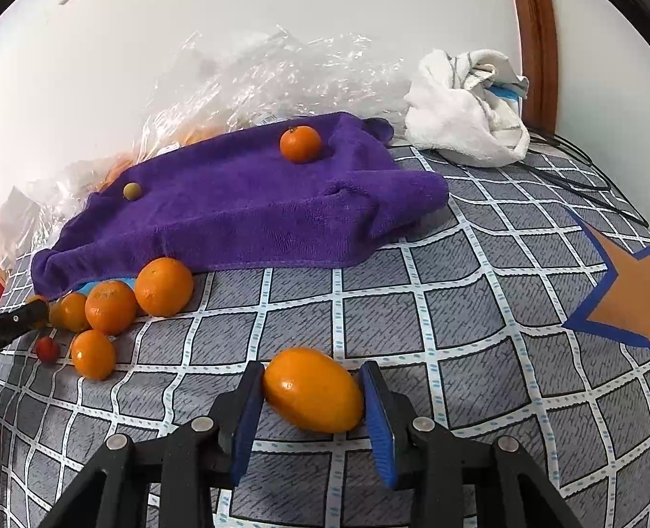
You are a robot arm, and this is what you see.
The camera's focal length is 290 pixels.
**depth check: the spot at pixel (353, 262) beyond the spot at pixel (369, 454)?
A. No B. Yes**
B.

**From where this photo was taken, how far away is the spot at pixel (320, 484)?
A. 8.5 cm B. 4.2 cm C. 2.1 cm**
A.

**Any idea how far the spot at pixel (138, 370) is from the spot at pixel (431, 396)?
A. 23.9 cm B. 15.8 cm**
B.

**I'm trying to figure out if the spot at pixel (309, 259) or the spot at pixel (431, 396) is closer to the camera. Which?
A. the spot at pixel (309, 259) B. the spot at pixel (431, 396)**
B.

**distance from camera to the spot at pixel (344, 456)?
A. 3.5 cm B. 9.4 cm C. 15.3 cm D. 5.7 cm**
B.

